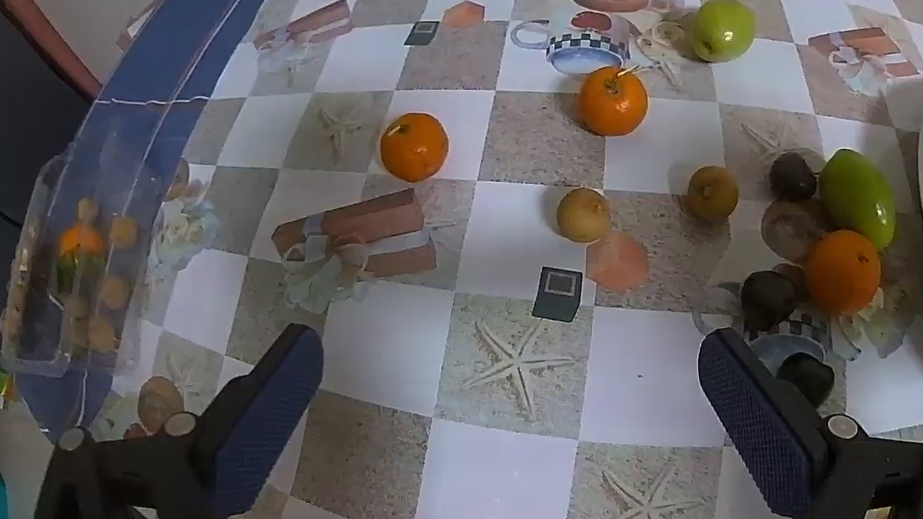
**On which side should I place a label so it sits over the green fruit seen at (853, 190), right or left?
(A) left
(B) right**
B

**If a gripper meant to grasp the leftmost of the green fruit seen at (853, 190) or the small brownish-yellow round fruit seen at (582, 213) in the image slipped onto the other one, which did it end up grasping?
(A) the green fruit
(B) the small brownish-yellow round fruit**
A

**With y growing downward, would a filter keeping objects whose y is smaller than the y of the green apple seen at (722, 27) keep the green fruit seen at (853, 190)?
(A) yes
(B) no**
B

**Of right or left, which half of the picture contains the green apple seen at (722, 27)?
(A) right
(B) left**
A

**To pass between the green apple seen at (722, 27) and the small brownish-yellow round fruit seen at (582, 213) without going around either, which side of the small brownish-yellow round fruit seen at (582, 213) should the fingers skim past, right or left?
(A) right
(B) left**
A

